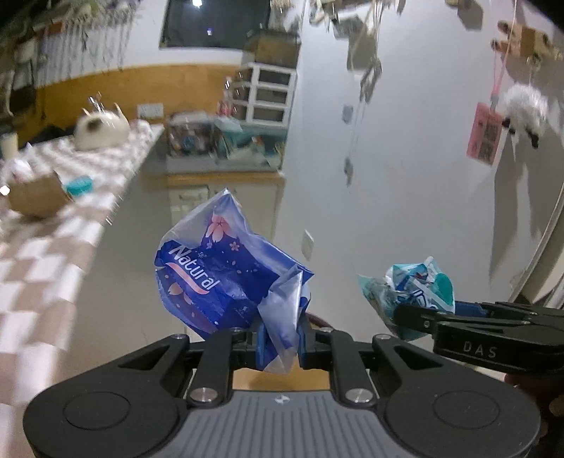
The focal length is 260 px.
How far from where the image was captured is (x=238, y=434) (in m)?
0.046

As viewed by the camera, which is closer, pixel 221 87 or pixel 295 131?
pixel 295 131

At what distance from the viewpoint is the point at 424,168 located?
0.498 meters

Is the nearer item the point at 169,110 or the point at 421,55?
the point at 421,55

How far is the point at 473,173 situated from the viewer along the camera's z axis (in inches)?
15.03

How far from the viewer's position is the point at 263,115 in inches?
42.56

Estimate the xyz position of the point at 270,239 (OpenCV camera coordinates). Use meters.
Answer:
(-0.062, -0.097, 1.453)

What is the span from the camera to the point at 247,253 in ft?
0.515

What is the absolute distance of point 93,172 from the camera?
0.383 m

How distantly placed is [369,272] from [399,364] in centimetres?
69.1

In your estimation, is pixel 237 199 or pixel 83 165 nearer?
pixel 83 165

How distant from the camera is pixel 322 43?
0.774 metres

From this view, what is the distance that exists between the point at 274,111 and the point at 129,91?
0.962 metres

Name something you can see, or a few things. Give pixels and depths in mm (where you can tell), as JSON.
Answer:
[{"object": "checkered table", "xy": [42, 225]}, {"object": "blue wrapper", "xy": [218, 274], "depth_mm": 157}]

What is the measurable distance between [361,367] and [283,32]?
52.06 inches

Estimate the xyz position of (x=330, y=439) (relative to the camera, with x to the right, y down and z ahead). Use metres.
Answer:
(0.010, 0.038, 0.044)

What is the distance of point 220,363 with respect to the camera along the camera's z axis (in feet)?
0.246

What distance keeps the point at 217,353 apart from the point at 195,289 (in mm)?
81
